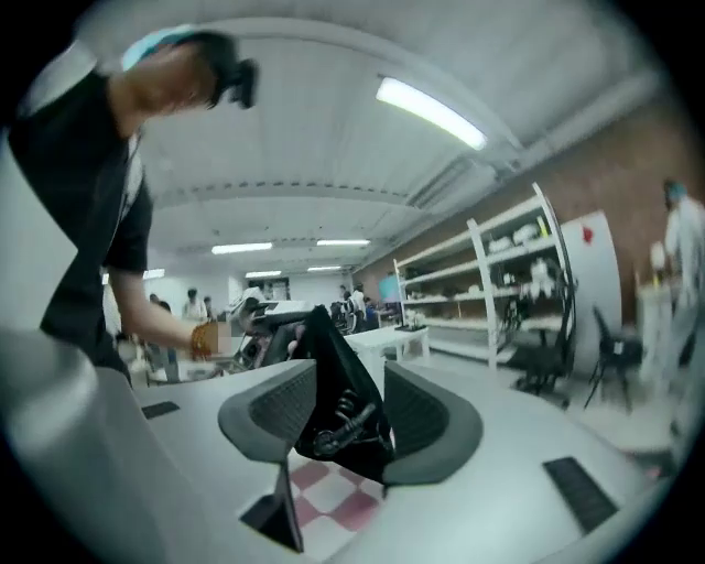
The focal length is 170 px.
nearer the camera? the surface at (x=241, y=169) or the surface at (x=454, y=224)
the surface at (x=241, y=169)
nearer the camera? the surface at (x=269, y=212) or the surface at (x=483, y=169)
the surface at (x=483, y=169)
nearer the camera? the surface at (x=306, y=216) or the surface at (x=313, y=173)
the surface at (x=313, y=173)
